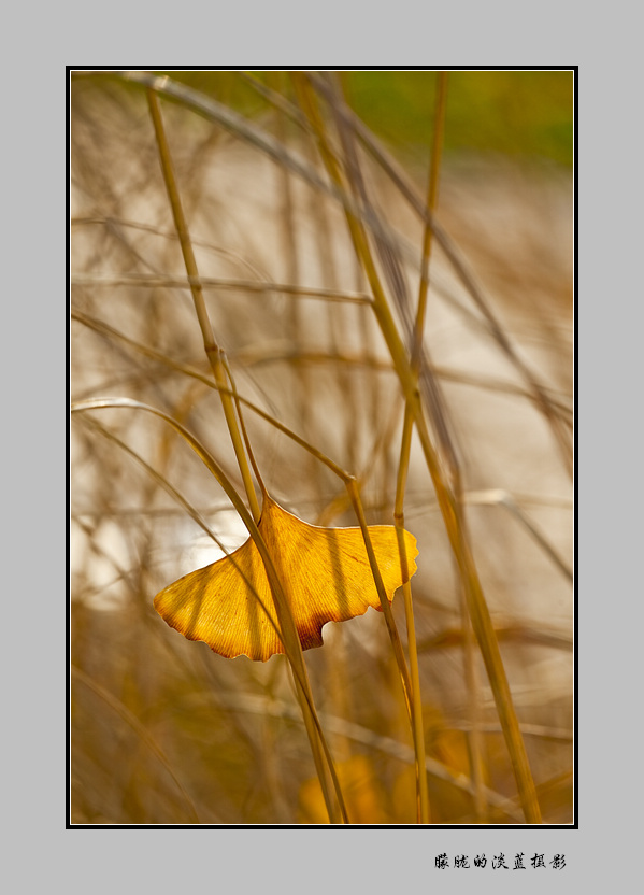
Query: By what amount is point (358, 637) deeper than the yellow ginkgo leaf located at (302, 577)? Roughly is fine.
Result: Just about 73 millimetres.
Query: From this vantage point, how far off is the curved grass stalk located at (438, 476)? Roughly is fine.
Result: Estimated at 293 millimetres.
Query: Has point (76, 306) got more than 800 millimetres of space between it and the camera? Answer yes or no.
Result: no
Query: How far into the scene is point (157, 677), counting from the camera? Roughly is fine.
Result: It's about 369 millimetres away.
